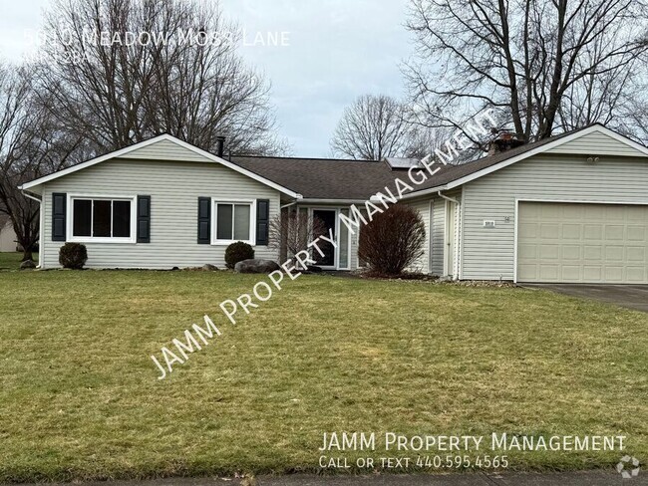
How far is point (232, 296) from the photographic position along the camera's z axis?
1059cm

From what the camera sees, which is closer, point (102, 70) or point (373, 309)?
point (373, 309)

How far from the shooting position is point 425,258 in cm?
1706

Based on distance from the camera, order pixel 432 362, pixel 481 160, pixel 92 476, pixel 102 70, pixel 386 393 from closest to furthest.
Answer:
1. pixel 92 476
2. pixel 386 393
3. pixel 432 362
4. pixel 481 160
5. pixel 102 70

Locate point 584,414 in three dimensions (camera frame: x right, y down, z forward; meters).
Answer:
(2.12, 1.40, 4.74)

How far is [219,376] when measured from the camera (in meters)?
5.61

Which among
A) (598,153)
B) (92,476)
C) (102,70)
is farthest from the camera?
(102,70)

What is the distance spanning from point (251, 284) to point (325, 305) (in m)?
3.22

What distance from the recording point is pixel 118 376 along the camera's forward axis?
5.54 m

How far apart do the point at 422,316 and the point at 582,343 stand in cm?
229

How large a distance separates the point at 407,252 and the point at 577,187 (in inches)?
179

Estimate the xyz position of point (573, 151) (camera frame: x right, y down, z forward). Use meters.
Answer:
(6.17, -2.25, 14.39)

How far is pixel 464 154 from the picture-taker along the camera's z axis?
29.7 m

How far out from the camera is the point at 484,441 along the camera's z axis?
13.7 feet

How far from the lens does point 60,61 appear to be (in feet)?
85.7

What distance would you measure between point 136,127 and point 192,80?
11.7 feet

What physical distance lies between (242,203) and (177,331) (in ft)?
31.4

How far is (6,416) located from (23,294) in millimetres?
6850

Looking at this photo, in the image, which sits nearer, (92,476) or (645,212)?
(92,476)

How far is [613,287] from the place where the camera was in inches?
544

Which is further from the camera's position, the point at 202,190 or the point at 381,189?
the point at 381,189

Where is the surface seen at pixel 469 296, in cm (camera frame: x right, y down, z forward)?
(276, 102, 1110)

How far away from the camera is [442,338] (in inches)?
289
